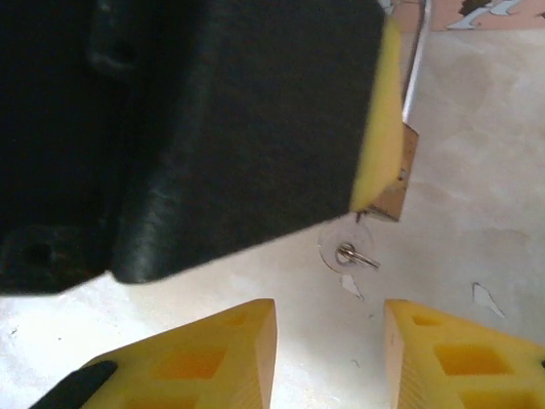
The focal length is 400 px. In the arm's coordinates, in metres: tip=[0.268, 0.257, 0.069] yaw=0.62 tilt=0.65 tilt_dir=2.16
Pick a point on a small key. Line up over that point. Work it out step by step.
Small key: at (351, 253)
Going straight down, the gripper lands at: (325, 291)
Offset right in the picture: about 0.010 m
Offset up in the picture: about 0.015 m
Picture right, in the arm's axes = (cos(yaw), sin(yaw)) = (cos(0.62), sin(0.62)) = (0.814, 0.581)
Picture up, in the arm's axes = (-sin(yaw), cos(yaw)) = (-0.581, 0.814)
Move = offset right * picture right + offset up * picture up = 0.010 * (0.814, 0.581) + 0.015 * (-0.581, 0.814) = (-0.001, 0.018) m
Goal = tip + move = (0.268, 0.257) + (-0.001, 0.018) = (0.267, 0.275) m
Distance to move = sqrt((-0.001)^2 + 0.018^2) = 0.018 m
Lined up before moving (within 0.02 m)? 0.018 < 0.02, so yes
